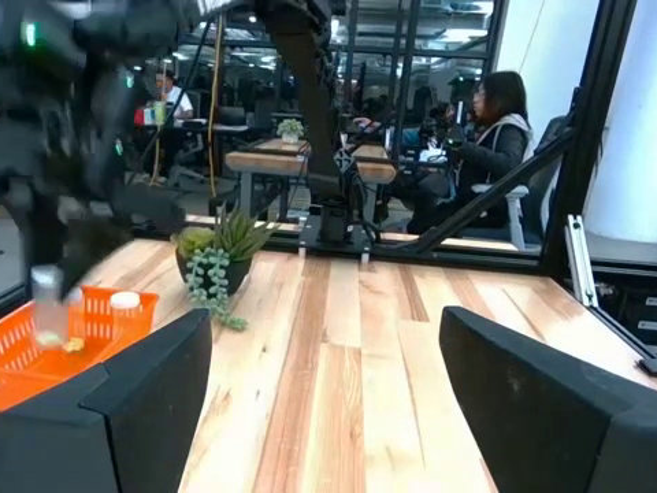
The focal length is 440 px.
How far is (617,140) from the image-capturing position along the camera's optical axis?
10.588 ft

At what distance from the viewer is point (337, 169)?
69.6 centimetres

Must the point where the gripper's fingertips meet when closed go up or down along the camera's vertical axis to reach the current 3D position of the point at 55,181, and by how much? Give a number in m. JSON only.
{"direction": "up", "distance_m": 0.070}

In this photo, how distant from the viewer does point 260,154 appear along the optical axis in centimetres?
205.0

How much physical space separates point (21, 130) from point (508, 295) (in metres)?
0.64

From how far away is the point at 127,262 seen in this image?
657mm

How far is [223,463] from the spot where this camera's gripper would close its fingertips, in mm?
254

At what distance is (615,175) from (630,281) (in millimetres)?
2987

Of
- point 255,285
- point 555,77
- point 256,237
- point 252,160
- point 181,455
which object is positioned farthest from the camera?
point 555,77

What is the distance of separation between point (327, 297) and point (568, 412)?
1.790 ft

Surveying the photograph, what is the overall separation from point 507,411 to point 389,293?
567 mm

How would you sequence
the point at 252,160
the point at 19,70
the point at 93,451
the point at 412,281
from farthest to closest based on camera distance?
the point at 252,160 → the point at 412,281 → the point at 19,70 → the point at 93,451

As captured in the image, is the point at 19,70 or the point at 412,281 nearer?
the point at 19,70

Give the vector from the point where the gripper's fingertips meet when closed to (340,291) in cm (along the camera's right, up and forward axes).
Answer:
(1.4, -4.3, 52.3)

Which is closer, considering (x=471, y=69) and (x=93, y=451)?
(x=93, y=451)

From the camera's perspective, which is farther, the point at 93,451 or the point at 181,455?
the point at 181,455

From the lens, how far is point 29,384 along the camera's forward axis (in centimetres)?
30.3

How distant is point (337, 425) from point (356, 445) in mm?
26

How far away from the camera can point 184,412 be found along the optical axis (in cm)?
8.4

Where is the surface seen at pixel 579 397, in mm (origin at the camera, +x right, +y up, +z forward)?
(35, -21, 65)

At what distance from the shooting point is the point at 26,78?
0.991 ft

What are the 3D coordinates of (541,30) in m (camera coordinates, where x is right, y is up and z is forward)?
(1.583, 1.613, 3.453)

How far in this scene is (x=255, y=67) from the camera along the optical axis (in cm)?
366.5

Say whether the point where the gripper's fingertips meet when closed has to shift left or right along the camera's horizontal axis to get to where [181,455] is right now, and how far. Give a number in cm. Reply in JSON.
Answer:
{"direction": "left", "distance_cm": 2.9}

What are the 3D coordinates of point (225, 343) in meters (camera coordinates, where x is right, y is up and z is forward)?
(-0.113, -0.105, 0.471)

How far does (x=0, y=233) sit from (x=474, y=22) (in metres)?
3.91

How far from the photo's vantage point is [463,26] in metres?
3.58
